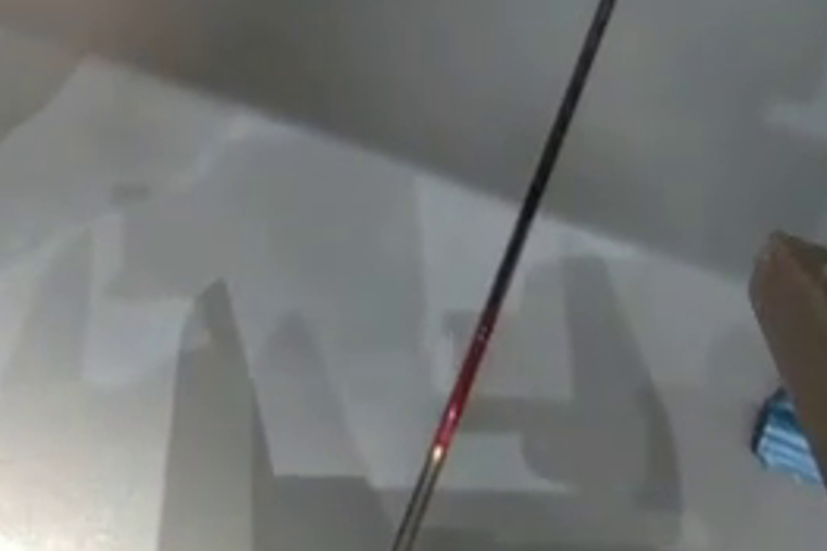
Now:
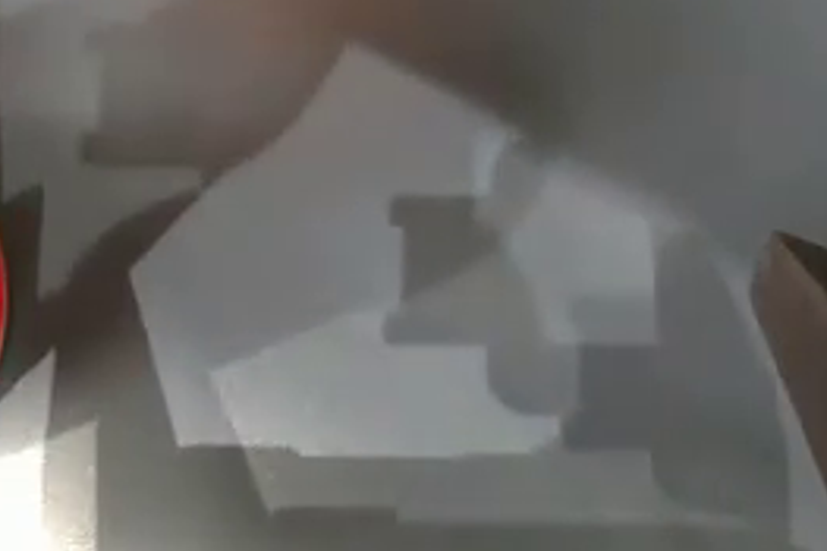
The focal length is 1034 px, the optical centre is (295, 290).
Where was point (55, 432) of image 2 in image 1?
out of view
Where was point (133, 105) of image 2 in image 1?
out of view
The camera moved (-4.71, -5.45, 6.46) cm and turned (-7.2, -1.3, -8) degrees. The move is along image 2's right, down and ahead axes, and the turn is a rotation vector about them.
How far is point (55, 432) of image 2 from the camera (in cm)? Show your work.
Match in image 1: out of view, so can't triangulate
Estimated depth ≈ 16.6 cm
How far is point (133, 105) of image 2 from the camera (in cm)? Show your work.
Match in image 1: out of view, so can't triangulate
Estimated depth ≈ 17.7 cm
